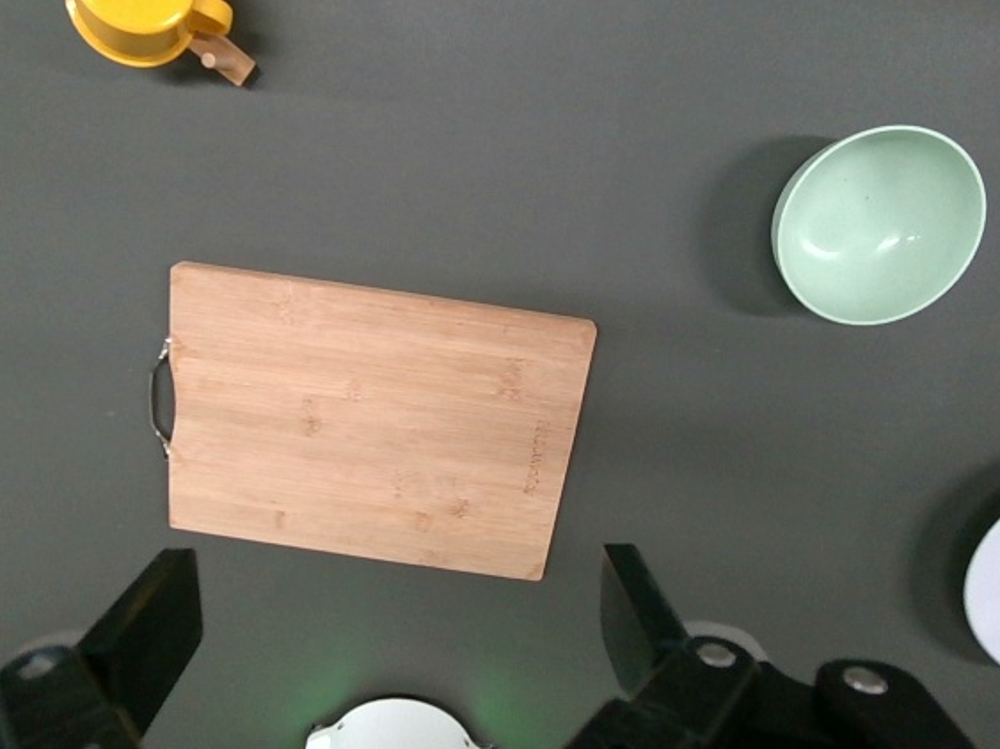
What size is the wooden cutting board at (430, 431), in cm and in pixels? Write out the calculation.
Real size ~ 32.3 cm
Opposite edges: (177, 395), (569, 451)
Apparent size = sqrt((569 - 177)**2 + (451 - 395)**2) = 396 px
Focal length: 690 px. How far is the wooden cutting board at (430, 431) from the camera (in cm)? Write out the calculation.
Distance from the camera = focal length * real size / apparent size = 690 * 32.3 / 396 = 56.3 cm
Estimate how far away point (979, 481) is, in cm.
56.7
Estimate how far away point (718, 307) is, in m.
0.530
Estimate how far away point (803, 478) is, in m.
0.572
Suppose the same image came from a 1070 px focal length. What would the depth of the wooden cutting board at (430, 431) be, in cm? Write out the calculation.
Distance from the camera = focal length * real size / apparent size = 1070 * 32.3 / 396 = 87.3 cm
